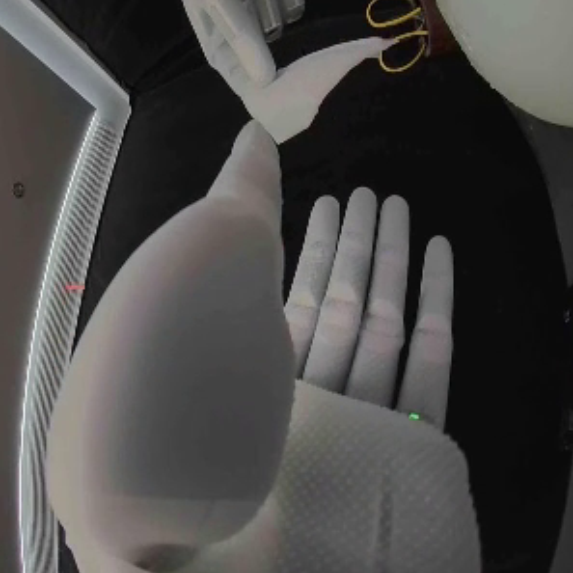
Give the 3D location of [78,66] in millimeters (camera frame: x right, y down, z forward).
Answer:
(-1062, -917, 874)

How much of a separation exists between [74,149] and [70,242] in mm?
392

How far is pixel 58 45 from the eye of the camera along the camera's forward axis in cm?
74.9

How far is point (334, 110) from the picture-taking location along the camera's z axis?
0.715 meters

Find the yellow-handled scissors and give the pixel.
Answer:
(400, 16)

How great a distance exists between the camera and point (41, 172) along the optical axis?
82.1 centimetres

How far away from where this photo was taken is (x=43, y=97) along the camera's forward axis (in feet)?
2.503

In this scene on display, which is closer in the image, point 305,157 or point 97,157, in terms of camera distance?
point 305,157

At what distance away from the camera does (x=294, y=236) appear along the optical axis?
2.268 ft

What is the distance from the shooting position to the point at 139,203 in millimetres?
973

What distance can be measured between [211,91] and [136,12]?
21.70 inches

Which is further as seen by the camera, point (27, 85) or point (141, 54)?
point (141, 54)

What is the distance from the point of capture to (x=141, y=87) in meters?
1.179

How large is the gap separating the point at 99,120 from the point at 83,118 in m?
0.092

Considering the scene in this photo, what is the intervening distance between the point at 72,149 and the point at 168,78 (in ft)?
1.951

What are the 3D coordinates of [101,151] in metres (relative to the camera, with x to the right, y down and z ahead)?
(-0.968, -0.565, 1.077)

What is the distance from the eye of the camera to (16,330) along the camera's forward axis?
759 millimetres
